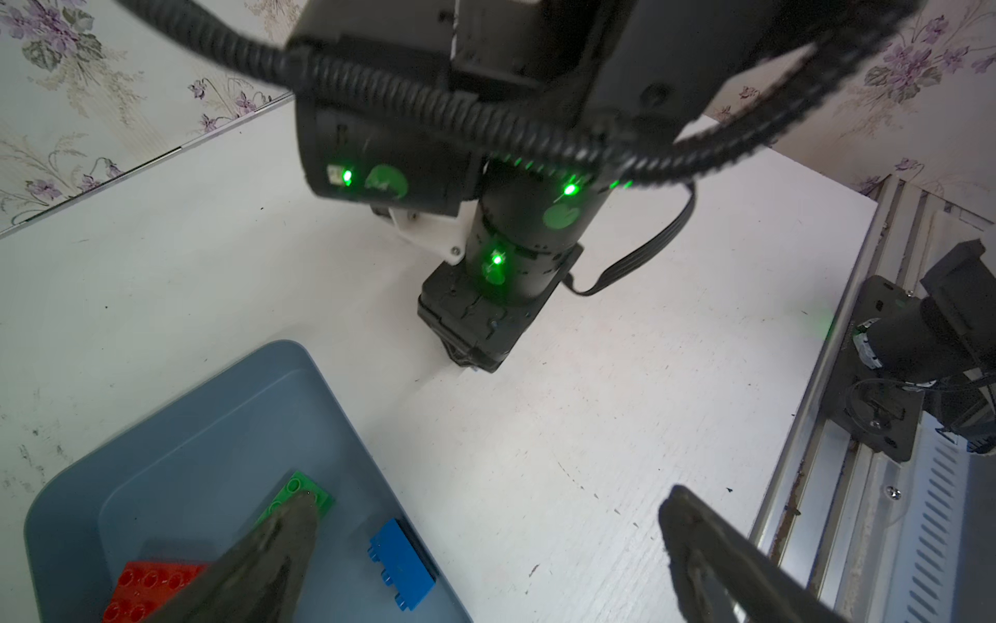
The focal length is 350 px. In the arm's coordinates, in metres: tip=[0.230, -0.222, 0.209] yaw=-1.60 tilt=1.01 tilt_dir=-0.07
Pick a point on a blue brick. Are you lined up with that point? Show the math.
Blue brick: pixel (401, 564)
Where the gripper would land if lowered straight down: (477, 521)
Gap right in the image ≈ -0.048 m
Gap up in the image ≈ -0.022 m
Image right, in the arm's axes = (cos(yaw), sin(yaw)) = (cos(-1.60), sin(-1.60)) = (-0.029, -1.000)
Image up, in the arm's axes = (-sin(yaw), cos(yaw)) = (1.000, -0.029)
Move = gap right · image right + gap up · image up = -0.048 · (-0.029, -1.000) + (-0.022) · (1.000, -0.029) = (-0.021, 0.049) m
Goal = tip + move = (0.230, -0.222) + (-0.021, 0.049) = (0.209, -0.173) m
Length of the move = √((-0.021)² + 0.049²) = 0.053 m
Lined up (within 0.02 m)? 0.053 ≥ 0.02, so no
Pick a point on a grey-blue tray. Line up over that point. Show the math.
Grey-blue tray: pixel (188, 420)
Where the gripper would land if lowered straight down: (477, 521)
Gap right in the image ≈ -0.231 m
Gap up in the image ≈ 0.064 m
Image right, in the arm's axes = (cos(yaw), sin(yaw)) = (cos(-1.60), sin(-1.60)) = (-0.029, -1.000)
Image up, in the arm's axes = (-sin(yaw), cos(yaw)) = (1.000, -0.029)
Move = gap right · image right + gap up · image up = -0.231 · (-0.029, -1.000) + 0.064 · (1.000, -0.029) = (0.071, 0.229) m
Goal = tip + move = (0.230, -0.222) + (0.071, 0.229) = (0.301, 0.007) m
Length of the move = √(0.071² + 0.229²) = 0.240 m
Already lined up (within 0.02 m)? 0.240 ≥ 0.02, so no
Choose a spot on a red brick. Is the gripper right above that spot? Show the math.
Red brick: pixel (150, 582)
Where the gripper would land if lowered straight down: (477, 521)
Gap right in the image ≈ -0.209 m
Gap up in the image ≈ -0.032 m
Image right, in the arm's axes = (cos(yaw), sin(yaw)) = (cos(-1.60), sin(-1.60)) = (-0.029, -1.000)
Image up, in the arm's axes = (-sin(yaw), cos(yaw)) = (1.000, -0.029)
Move = gap right · image right + gap up · image up = -0.209 · (-0.029, -1.000) + (-0.032) · (1.000, -0.029) = (-0.026, 0.210) m
Goal = tip + move = (0.230, -0.222) + (-0.026, 0.210) = (0.204, -0.012) m
Length of the move = √((-0.026)² + 0.210²) = 0.212 m
Lined up (within 0.02 m)? 0.212 ≥ 0.02, so no
